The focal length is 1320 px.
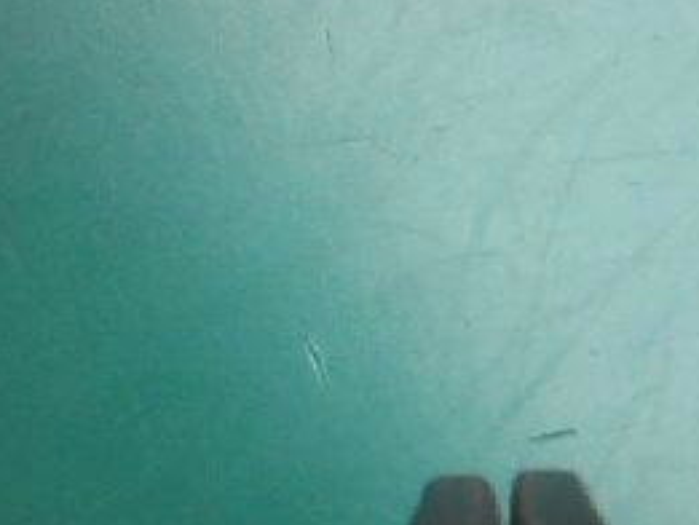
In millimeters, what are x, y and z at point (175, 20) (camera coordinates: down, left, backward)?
(-50, 36, -279)

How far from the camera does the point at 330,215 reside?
266mm

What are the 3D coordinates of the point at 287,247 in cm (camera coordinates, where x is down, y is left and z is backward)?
(-0.3, 1.2, -26.7)

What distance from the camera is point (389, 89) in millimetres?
269

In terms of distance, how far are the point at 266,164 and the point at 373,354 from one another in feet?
0.15

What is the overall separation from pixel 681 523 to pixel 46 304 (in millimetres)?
131

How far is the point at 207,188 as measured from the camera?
272 millimetres

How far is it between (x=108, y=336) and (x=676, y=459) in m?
0.11

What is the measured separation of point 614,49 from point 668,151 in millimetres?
24

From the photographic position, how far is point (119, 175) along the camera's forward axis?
27.5 centimetres

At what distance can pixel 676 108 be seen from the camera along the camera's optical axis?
0.847 ft

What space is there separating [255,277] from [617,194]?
7.4cm

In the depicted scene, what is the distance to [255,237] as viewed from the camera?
0.27 metres

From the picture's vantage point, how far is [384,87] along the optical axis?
26.9cm

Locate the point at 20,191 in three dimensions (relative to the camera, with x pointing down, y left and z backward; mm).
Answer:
(-15, 66, -278)

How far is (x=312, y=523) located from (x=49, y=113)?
0.10m

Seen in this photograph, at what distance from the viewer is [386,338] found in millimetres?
260

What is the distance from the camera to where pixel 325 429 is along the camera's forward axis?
0.850ft
